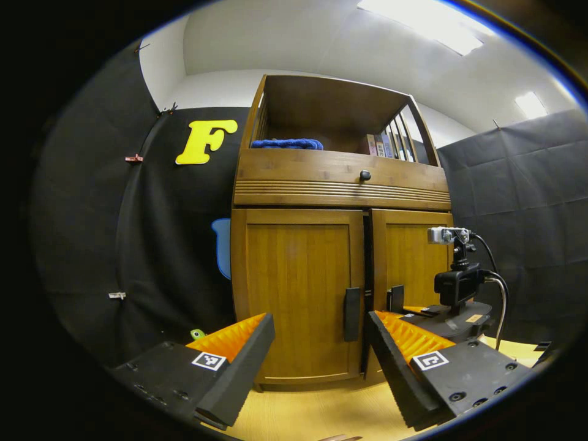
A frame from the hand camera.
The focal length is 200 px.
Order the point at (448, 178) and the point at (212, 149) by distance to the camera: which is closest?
the point at (212, 149)
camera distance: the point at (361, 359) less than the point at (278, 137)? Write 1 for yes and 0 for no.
1
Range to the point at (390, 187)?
roughly 43 cm
